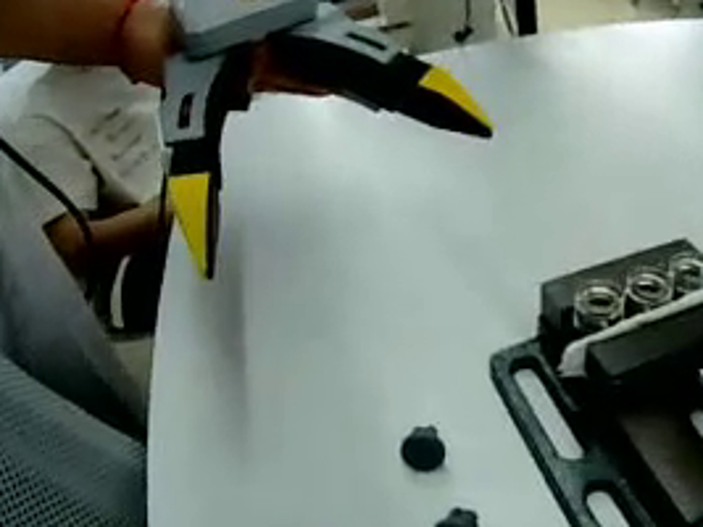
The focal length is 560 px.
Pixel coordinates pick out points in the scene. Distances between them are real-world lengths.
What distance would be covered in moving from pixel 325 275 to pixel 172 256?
0.14m

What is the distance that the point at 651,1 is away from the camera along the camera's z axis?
11.556ft

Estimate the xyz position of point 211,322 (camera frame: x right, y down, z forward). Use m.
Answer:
(-0.087, 0.034, 0.337)

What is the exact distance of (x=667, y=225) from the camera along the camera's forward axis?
0.30 meters

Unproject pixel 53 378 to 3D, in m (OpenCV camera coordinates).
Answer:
(-0.197, 0.064, 0.319)

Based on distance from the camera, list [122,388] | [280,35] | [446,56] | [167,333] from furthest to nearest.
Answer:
[446,56] > [122,388] > [167,333] > [280,35]

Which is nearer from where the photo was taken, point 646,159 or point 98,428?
point 98,428

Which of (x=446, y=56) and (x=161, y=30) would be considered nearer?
(x=161, y=30)

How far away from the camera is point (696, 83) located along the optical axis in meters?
0.47

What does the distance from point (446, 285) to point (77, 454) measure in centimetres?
22.1

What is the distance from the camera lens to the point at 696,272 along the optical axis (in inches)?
7.83

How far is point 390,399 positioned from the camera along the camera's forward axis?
0.26 metres

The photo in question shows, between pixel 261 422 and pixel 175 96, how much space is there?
166 millimetres

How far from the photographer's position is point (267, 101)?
64.4 cm

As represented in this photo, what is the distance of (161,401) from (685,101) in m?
0.49

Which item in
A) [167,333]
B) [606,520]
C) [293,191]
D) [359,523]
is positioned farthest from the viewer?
[293,191]

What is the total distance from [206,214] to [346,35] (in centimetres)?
13.6

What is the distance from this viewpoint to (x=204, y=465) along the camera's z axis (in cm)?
25.4

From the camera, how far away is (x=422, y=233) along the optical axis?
1.155 ft

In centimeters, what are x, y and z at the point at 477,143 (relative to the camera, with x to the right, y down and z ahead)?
(9.8, -9.7, 43.5)

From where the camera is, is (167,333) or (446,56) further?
(446,56)

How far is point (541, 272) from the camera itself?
296 millimetres

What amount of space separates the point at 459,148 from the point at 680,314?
27.1 centimetres
